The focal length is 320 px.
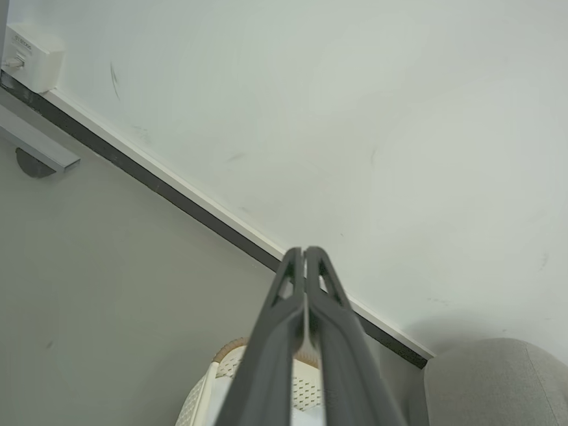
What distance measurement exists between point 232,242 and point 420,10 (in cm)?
57.1

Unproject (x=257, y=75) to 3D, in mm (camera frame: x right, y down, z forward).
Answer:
(-45, -235, 556)

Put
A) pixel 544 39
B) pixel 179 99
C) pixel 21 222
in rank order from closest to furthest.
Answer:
pixel 544 39 → pixel 21 222 → pixel 179 99

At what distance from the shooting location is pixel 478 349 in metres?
0.611

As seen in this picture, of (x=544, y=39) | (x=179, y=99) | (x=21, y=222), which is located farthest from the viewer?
(x=179, y=99)

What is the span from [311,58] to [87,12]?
0.400m

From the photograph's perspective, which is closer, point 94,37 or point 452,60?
point 452,60

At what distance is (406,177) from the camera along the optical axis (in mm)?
590

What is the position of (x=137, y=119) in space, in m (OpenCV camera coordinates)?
(-0.291, -0.186, 0.648)

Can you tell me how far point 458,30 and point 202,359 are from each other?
66.1 centimetres

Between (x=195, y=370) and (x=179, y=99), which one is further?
(x=179, y=99)

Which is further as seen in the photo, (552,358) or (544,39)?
(552,358)

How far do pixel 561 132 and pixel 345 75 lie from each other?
0.367 meters

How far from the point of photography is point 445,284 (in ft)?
2.283

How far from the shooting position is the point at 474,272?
66.3 cm

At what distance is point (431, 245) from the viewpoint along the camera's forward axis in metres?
0.651

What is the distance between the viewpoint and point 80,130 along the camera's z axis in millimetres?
673

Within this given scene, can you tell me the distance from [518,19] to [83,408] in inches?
31.72

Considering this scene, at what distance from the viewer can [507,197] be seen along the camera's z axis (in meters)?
0.564

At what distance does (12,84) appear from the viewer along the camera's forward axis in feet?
2.060

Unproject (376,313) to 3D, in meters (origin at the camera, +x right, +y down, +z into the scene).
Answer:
(0.237, 0.258, 0.786)

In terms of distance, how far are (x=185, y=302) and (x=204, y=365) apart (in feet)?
0.396

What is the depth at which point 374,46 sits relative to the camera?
0.495 meters
